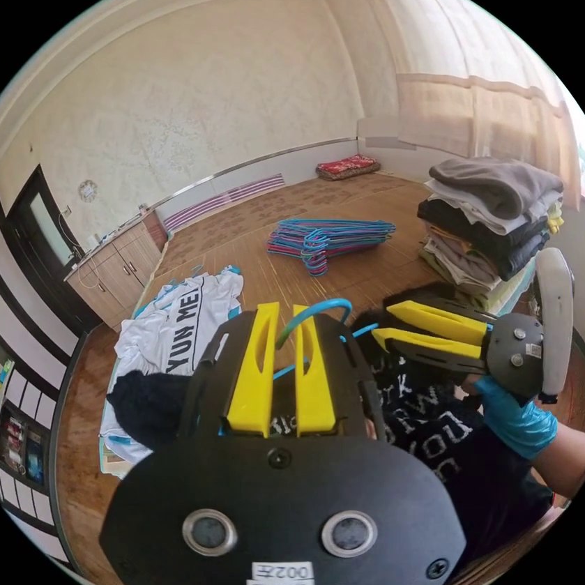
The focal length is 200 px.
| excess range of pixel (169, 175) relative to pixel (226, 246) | 16.1 in |
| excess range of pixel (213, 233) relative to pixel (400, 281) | 30.4 in |
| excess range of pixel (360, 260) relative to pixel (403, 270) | 3.5 in |
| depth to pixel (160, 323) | 25.7 in |
